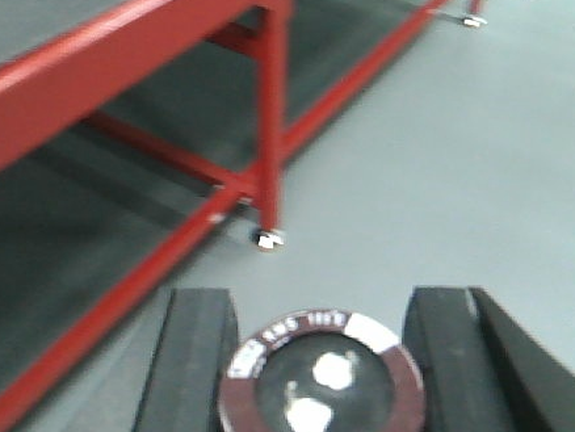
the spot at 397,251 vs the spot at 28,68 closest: The spot at 28,68.
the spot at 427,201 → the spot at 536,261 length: 31 cm.
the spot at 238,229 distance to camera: 161 cm.
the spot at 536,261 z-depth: 157 cm.
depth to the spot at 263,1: 99 cm.
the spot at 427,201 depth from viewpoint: 172 cm.
